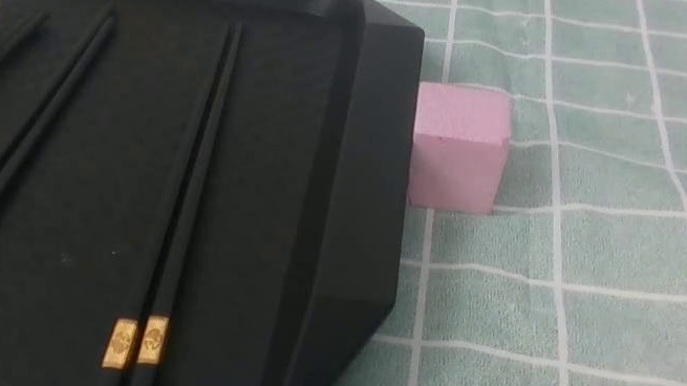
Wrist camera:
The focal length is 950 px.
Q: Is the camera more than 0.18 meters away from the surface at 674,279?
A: Yes.
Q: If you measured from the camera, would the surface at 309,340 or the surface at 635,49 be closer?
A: I'd say the surface at 309,340.
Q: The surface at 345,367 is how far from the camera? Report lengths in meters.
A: 0.268 meters, roughly.
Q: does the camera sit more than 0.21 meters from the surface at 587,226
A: Yes.
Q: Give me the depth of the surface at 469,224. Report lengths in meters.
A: About 0.358 meters from the camera.
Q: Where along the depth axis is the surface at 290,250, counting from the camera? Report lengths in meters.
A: It's roughly 0.331 meters from the lens.
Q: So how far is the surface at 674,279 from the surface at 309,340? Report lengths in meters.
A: That's roughly 0.145 meters.
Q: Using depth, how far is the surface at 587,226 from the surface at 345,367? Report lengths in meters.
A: About 0.136 meters, straight-line.
